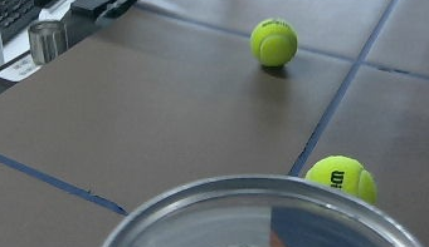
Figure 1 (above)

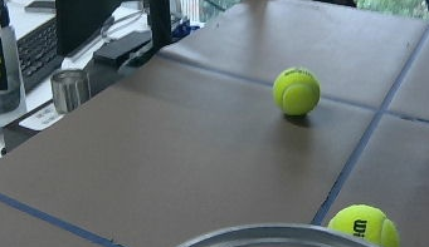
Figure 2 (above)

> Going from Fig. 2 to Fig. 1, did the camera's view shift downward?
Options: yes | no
yes
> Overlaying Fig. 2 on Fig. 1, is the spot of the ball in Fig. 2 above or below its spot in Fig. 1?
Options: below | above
below
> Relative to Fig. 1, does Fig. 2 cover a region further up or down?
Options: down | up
up
